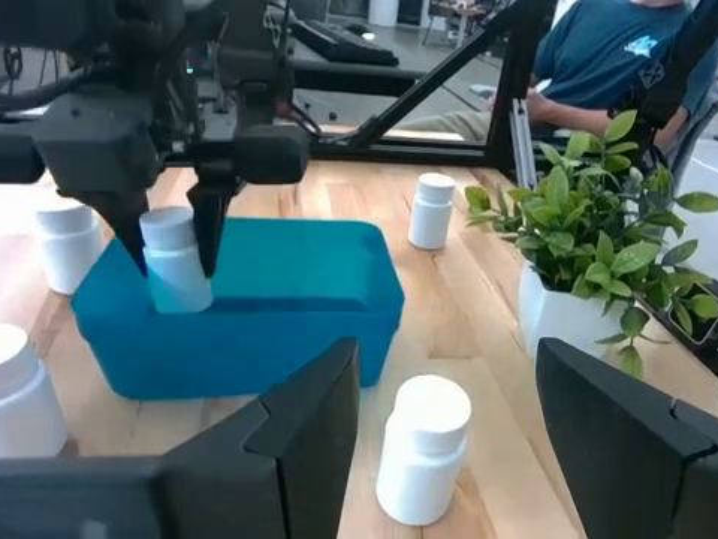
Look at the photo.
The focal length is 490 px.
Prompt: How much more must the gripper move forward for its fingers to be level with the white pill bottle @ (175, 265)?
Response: About 19.3 cm.

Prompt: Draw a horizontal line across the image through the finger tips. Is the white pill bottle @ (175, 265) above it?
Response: Yes.

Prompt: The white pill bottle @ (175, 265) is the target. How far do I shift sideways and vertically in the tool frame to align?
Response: Left by 15.8 cm, down by 4.4 cm.

